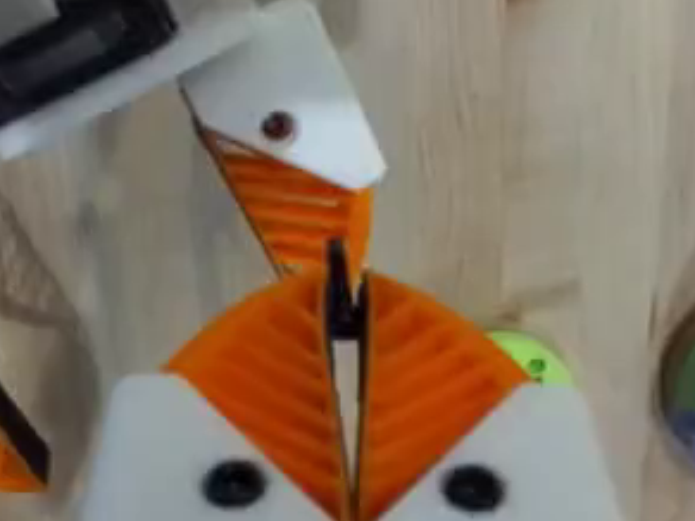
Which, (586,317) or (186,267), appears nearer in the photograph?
(186,267)

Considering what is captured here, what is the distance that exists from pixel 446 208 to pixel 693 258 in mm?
151

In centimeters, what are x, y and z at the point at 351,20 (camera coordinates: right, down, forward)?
(0.1, -11.2, 40.6)

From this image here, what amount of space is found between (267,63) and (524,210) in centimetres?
25.8

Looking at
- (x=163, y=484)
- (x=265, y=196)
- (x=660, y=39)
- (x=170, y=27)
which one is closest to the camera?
(x=163, y=484)

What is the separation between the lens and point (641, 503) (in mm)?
532

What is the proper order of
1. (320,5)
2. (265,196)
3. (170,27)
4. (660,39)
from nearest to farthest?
(170,27), (265,196), (320,5), (660,39)

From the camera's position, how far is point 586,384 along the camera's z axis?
0.50 meters

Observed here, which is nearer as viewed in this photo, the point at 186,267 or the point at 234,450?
the point at 234,450

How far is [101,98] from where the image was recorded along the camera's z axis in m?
0.21

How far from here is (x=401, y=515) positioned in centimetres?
13.3

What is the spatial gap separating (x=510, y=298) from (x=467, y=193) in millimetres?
65

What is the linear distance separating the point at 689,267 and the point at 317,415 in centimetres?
38.3

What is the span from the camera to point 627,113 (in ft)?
1.49

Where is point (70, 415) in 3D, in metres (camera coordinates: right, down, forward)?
(-0.139, 0.077, 0.433)

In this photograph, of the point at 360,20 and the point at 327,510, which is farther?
the point at 360,20

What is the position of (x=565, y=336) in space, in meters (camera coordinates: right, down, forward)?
(0.120, 0.042, 0.485)

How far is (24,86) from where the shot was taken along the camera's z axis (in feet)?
0.66

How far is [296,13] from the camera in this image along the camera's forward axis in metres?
0.22

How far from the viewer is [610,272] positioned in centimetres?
47.9

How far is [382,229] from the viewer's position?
0.44m

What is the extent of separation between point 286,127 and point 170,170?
184 millimetres
